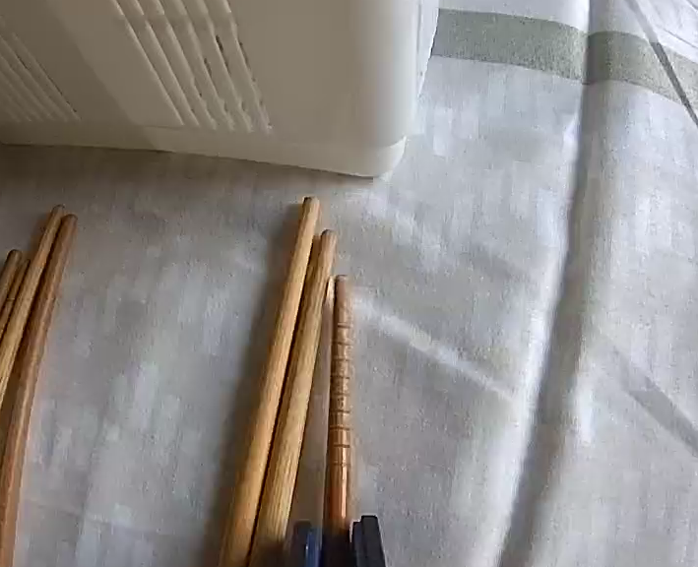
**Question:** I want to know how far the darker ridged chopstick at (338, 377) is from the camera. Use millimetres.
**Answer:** approximately 136 millimetres

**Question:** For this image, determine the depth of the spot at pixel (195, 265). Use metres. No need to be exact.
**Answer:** approximately 0.15 metres

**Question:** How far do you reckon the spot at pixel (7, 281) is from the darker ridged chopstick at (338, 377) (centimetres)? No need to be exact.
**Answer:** approximately 10 centimetres

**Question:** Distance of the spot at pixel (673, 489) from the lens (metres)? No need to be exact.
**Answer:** approximately 0.12 metres

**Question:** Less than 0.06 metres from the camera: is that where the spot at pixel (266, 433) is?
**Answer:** no

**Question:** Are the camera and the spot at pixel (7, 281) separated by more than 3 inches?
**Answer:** yes

